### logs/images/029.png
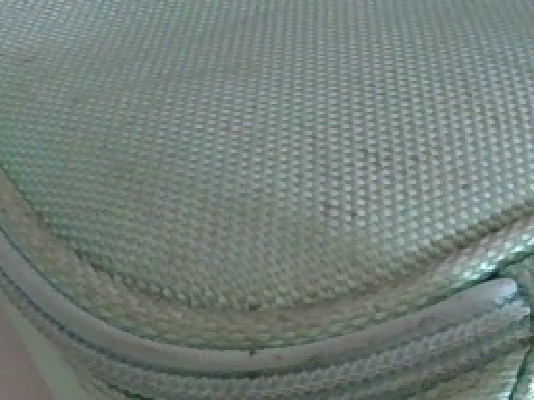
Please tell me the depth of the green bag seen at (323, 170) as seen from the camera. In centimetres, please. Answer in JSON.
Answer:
{"answer_cm": 10.8}
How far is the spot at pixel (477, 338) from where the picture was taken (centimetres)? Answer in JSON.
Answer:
{"answer_cm": 9.7}
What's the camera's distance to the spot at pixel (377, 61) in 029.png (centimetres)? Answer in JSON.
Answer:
{"answer_cm": 12.6}
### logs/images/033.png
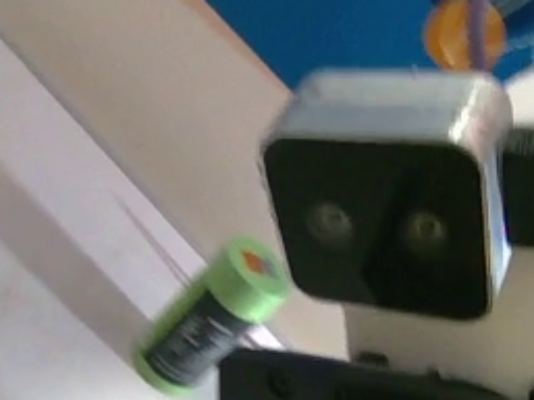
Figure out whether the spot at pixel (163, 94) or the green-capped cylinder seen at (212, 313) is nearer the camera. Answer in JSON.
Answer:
{"answer": "green-capped cylinder seen at (212, 313)"}
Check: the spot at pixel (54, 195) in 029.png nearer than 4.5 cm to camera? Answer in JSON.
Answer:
{"answer": false}
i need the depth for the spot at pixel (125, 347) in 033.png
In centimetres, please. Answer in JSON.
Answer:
{"answer_cm": 53.3}
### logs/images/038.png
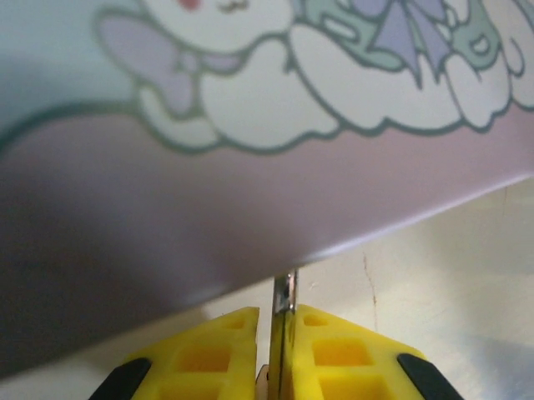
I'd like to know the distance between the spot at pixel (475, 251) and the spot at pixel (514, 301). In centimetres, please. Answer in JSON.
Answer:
{"answer_cm": 4.9}
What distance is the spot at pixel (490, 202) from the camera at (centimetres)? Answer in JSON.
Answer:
{"answer_cm": 19.2}
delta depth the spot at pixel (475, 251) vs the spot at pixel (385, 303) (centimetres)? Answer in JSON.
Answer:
{"answer_cm": 4.0}
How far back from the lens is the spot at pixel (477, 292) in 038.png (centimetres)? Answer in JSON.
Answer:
{"answer_cm": 17.4}
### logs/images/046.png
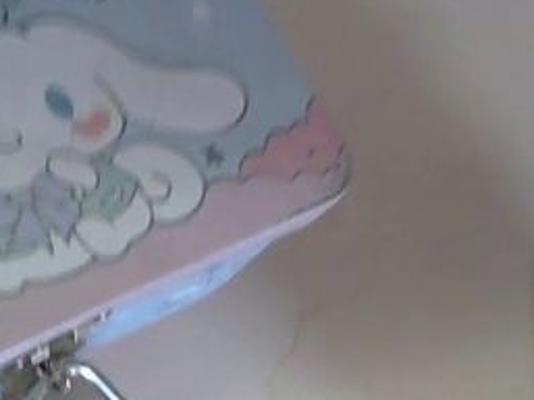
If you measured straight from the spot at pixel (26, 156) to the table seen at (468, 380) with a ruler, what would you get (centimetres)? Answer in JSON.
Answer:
{"answer_cm": 19.3}
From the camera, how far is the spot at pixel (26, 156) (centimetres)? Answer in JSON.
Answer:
{"answer_cm": 17.1}
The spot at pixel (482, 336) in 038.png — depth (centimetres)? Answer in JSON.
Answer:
{"answer_cm": 17.2}
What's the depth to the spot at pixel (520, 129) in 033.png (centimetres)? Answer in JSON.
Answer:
{"answer_cm": 15.0}
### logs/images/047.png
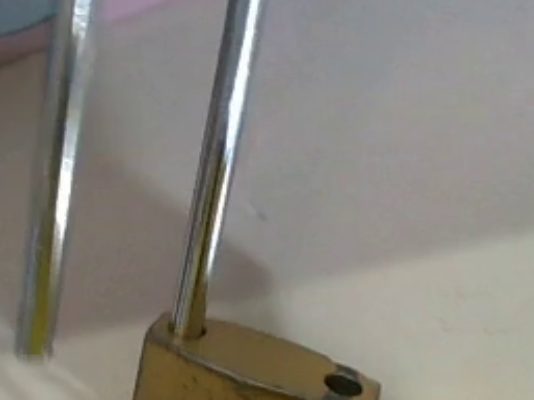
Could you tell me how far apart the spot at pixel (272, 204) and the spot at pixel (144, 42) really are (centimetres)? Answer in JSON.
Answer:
{"answer_cm": 3.2}
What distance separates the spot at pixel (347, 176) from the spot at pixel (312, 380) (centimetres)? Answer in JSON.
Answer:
{"answer_cm": 2.9}
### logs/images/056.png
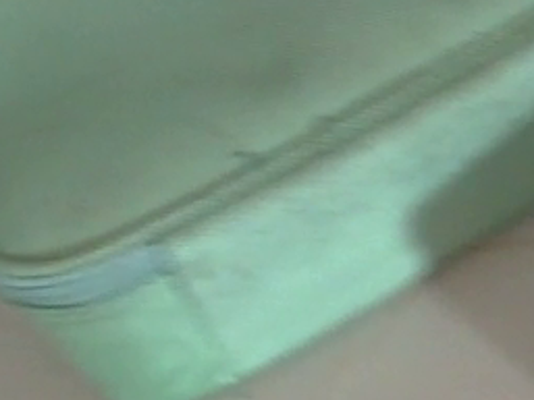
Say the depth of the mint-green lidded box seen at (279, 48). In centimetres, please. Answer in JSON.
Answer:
{"answer_cm": 24.4}
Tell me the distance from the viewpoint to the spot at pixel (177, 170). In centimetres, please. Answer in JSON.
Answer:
{"answer_cm": 22.2}
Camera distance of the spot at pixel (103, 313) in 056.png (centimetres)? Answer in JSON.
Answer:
{"answer_cm": 22.2}
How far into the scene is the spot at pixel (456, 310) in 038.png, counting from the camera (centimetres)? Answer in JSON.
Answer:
{"answer_cm": 16.3}
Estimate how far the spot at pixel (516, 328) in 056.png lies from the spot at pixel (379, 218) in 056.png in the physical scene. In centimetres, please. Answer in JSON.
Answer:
{"answer_cm": 6.8}
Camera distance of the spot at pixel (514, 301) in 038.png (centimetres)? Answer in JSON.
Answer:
{"answer_cm": 19.3}
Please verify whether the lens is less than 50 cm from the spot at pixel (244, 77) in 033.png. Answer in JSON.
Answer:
{"answer": false}
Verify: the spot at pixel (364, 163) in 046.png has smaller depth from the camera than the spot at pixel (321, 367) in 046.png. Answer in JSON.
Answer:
{"answer": false}
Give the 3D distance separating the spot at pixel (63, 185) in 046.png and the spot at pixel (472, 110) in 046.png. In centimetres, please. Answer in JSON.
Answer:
{"answer_cm": 24.1}
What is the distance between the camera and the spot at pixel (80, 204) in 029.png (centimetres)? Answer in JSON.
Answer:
{"answer_cm": 10.7}
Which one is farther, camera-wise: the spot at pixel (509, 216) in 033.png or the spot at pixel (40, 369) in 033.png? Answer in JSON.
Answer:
{"answer": "spot at pixel (40, 369) in 033.png"}
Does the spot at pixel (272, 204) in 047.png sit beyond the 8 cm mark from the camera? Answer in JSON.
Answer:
{"answer": true}
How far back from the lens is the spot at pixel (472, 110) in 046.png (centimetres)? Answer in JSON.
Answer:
{"answer_cm": 36.8}
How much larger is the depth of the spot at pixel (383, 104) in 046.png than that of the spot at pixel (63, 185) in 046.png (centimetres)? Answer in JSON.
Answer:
{"answer_cm": 17.0}
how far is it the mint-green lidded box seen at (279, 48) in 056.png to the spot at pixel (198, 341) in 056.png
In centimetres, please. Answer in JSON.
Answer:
{"answer_cm": 9.1}
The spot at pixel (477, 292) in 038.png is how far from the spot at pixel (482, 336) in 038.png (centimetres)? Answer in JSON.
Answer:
{"answer_cm": 2.3}
